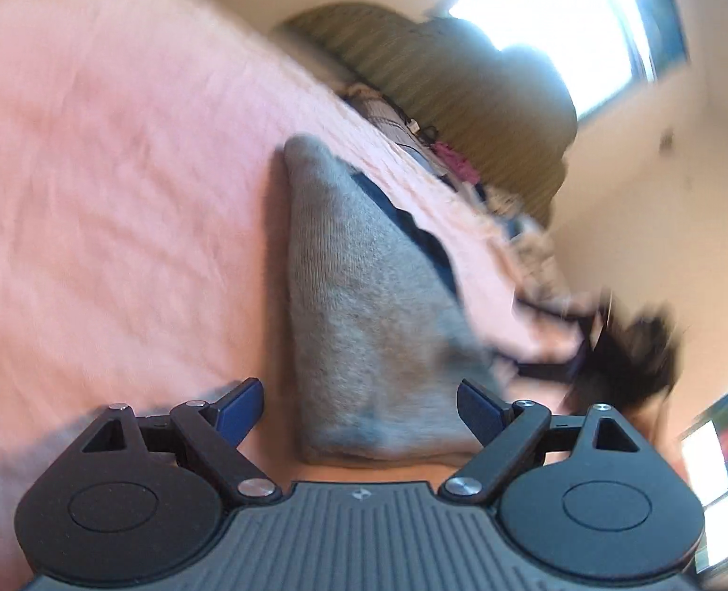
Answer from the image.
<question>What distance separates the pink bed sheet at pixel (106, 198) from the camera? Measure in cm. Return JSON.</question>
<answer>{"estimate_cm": 13}</answer>
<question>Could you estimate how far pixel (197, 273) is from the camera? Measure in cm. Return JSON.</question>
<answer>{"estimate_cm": 15}</answer>
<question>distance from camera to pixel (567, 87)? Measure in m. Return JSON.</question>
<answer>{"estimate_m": 1.32}</answer>
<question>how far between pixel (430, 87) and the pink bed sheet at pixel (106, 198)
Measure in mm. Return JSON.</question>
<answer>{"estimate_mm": 1458}</answer>
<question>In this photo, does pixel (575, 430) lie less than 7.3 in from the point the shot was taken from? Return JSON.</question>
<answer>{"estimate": true}</answer>
